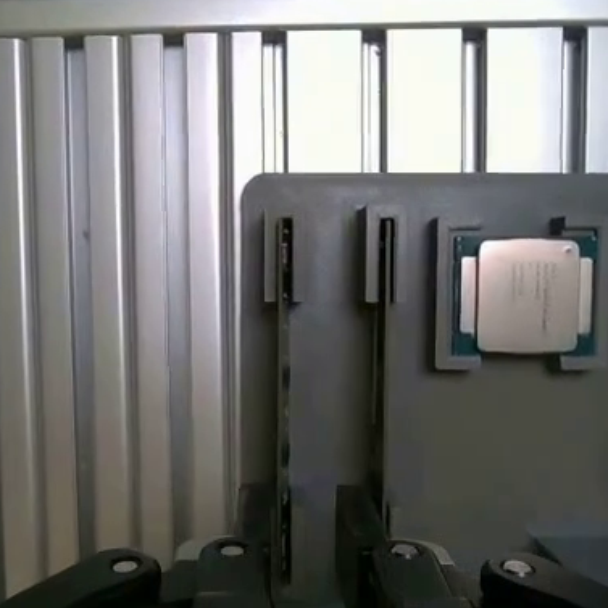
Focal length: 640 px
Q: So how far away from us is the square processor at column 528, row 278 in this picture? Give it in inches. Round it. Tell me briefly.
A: 9 inches.
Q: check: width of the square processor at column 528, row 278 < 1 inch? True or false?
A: false
